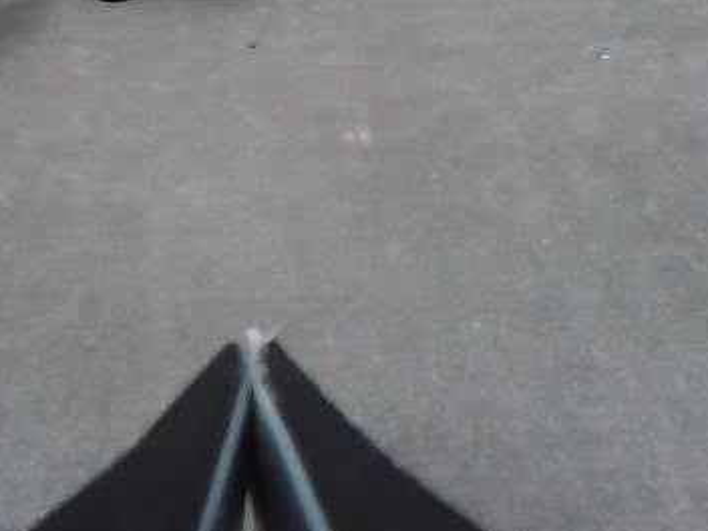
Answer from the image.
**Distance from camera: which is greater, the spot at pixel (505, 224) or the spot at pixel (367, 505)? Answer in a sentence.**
Of the pair the spot at pixel (505, 224) and the spot at pixel (367, 505), the one farther out is the spot at pixel (505, 224).

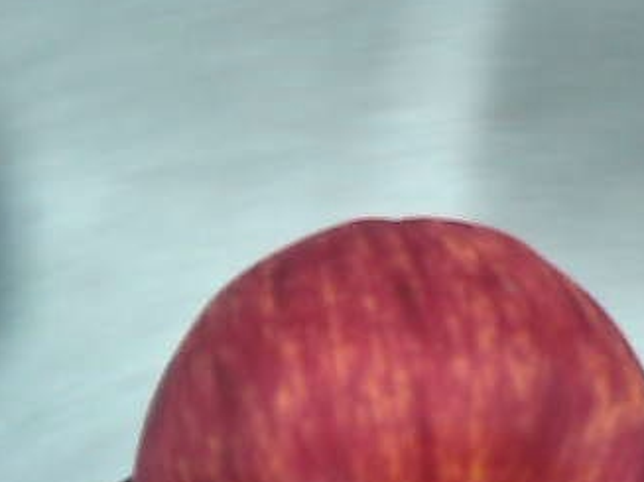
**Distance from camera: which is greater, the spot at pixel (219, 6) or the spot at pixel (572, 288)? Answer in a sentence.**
Of the pair the spot at pixel (219, 6) and the spot at pixel (572, 288), the one farther out is the spot at pixel (219, 6).

